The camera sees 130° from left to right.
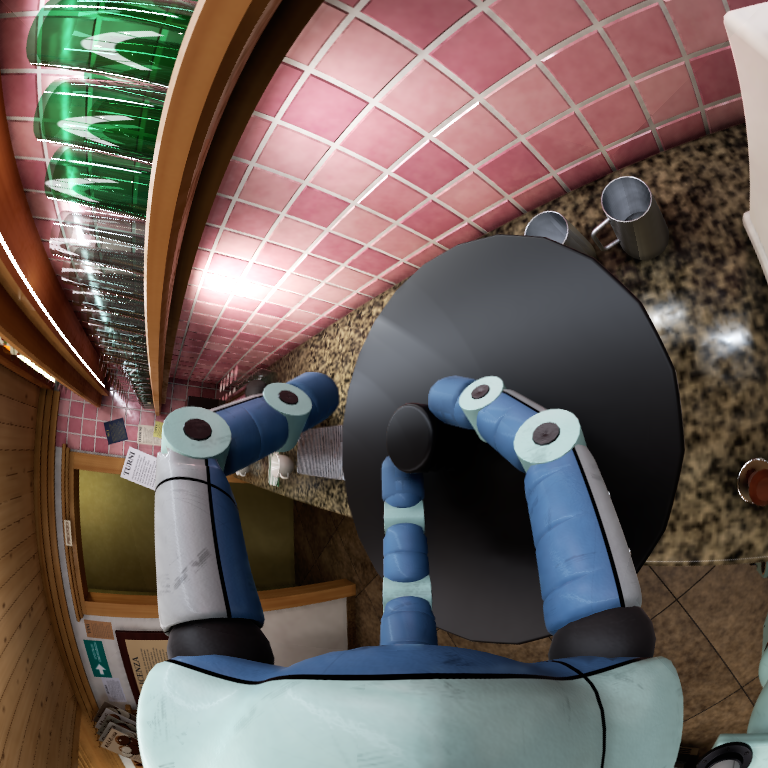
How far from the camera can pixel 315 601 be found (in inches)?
85.99

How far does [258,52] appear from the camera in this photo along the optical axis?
14.9 centimetres

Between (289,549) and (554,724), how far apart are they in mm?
3977

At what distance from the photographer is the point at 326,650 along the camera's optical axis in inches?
84.38

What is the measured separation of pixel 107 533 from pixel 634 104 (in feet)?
13.184

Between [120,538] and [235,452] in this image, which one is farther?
[120,538]

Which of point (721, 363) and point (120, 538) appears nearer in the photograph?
point (721, 363)

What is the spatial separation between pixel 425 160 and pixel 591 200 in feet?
0.939

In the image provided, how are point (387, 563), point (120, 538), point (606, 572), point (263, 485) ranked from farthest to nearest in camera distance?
point (120, 538) → point (263, 485) → point (387, 563) → point (606, 572)

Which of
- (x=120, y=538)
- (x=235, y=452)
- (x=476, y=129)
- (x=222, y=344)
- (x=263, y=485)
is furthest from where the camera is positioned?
(x=120, y=538)

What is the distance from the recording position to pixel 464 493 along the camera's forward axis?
5.38 inches

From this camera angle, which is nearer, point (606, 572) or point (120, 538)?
point (606, 572)

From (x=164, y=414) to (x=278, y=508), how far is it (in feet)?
6.484

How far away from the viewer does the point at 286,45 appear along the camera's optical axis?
0.485ft

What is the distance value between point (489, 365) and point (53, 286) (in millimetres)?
1155

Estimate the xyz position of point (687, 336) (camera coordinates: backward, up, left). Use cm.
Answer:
(-31.6, 6.2, -39.7)

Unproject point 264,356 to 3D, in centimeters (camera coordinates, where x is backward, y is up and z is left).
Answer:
(-149.7, 12.7, 55.1)

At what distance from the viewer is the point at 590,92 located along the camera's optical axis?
0.897ft

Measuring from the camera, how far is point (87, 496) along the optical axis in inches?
86.86

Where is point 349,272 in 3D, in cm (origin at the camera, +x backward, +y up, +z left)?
(-80.7, 27.6, 8.5)

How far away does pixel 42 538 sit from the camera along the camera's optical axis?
112.3cm

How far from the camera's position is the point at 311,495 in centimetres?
107.9

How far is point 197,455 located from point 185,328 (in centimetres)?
129.4
